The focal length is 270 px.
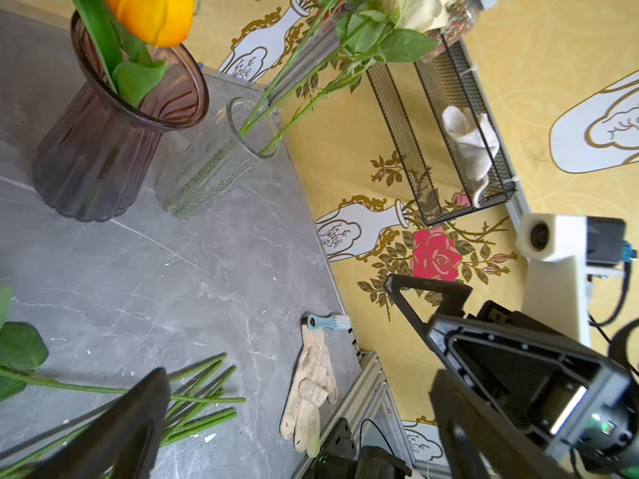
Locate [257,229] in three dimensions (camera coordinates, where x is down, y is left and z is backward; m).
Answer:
(-0.020, 0.126, -0.529)

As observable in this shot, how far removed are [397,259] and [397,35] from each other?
47.8 cm

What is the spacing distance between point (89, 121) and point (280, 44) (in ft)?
1.73

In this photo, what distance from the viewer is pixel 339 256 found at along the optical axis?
74.8 centimetres

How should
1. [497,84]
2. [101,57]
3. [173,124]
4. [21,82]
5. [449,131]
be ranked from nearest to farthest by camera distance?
[101,57], [173,124], [21,82], [449,131], [497,84]

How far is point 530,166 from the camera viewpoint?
0.51 m

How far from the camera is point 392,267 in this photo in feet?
2.24

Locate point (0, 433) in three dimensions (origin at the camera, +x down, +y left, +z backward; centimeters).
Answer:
(16.0, 28.1, -21.5)

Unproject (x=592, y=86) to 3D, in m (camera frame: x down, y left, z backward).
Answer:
(-0.228, -0.427, -0.456)

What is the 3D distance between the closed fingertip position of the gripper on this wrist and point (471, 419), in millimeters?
53

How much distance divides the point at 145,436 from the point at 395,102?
640mm

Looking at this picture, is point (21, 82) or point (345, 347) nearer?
point (21, 82)

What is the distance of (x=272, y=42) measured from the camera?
1.930ft

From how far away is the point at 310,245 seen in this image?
658 mm

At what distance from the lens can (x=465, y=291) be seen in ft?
0.86

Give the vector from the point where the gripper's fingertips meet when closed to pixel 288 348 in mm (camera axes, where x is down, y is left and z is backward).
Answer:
(145, 52, -411)

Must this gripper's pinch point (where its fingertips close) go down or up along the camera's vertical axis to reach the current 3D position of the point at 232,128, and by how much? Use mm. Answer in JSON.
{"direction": "up", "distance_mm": 160}

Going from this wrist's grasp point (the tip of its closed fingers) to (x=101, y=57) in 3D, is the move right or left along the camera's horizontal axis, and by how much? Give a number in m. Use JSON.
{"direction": "left", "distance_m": 0.131}

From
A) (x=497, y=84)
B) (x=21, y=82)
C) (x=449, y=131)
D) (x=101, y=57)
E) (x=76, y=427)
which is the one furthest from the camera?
(x=497, y=84)

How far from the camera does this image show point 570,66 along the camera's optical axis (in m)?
0.46

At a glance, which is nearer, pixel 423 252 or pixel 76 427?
pixel 76 427

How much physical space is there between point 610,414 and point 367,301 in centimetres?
55.5

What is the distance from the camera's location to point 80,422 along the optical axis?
10.08 inches

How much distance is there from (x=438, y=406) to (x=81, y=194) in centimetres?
36.1

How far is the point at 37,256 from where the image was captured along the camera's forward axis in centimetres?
26.0

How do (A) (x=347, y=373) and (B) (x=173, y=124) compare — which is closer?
(B) (x=173, y=124)

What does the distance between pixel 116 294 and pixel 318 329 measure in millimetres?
381
